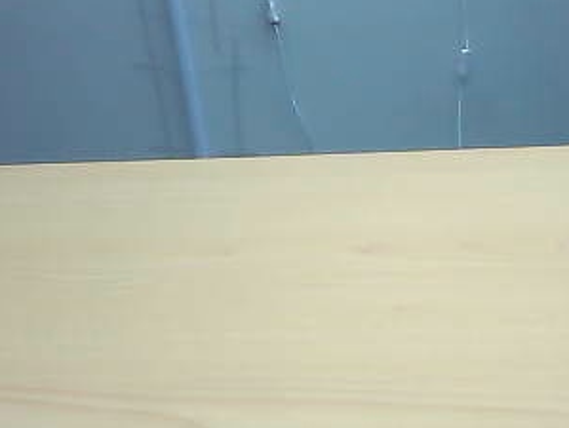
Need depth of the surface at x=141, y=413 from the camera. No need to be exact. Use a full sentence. Along the camera's viewing axis, the surface at x=141, y=413 is 0.44 metres out.
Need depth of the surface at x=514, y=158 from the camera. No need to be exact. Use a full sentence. Along the camera's viewing axis, the surface at x=514, y=158 is 0.71 metres out.
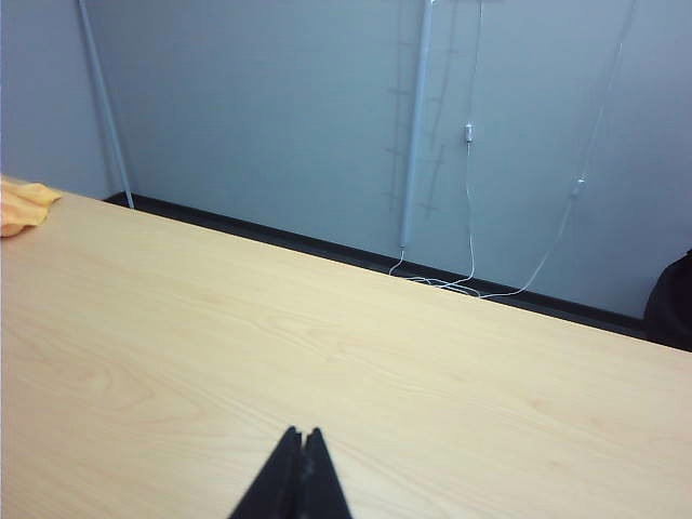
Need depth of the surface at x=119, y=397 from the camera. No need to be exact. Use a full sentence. Along the camera's viewing axis, the surface at x=119, y=397 is 0.59 metres out.
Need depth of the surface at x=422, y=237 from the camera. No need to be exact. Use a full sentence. Along the camera's viewing axis, the surface at x=422, y=237 is 2.29 metres out.
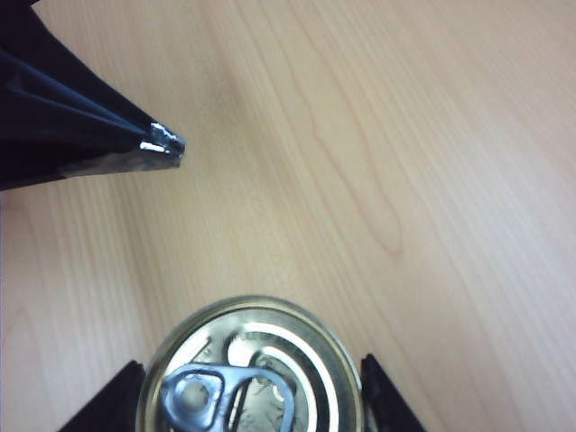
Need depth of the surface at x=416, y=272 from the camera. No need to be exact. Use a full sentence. Along the camera's viewing axis, the surface at x=416, y=272 is 0.21 metres out.
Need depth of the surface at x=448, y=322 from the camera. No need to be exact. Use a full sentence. Along the camera's viewing axis, the surface at x=448, y=322 is 0.19 metres out.
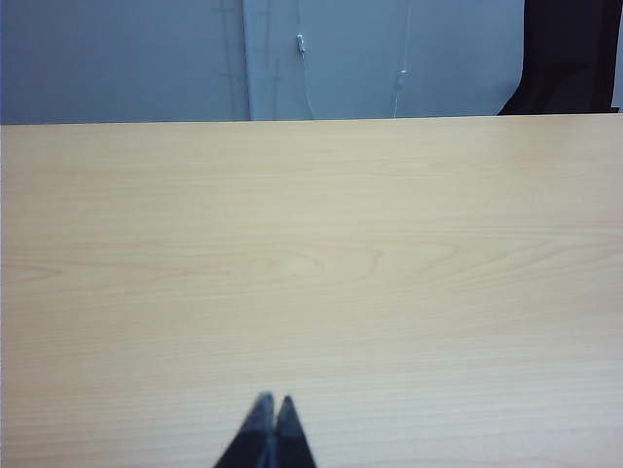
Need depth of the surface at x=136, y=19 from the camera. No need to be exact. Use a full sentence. Along the camera's viewing axis, the surface at x=136, y=19 is 1.75 metres out.
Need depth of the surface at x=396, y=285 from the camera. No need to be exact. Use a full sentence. Along the camera's viewing axis, the surface at x=396, y=285 is 0.36 metres out.
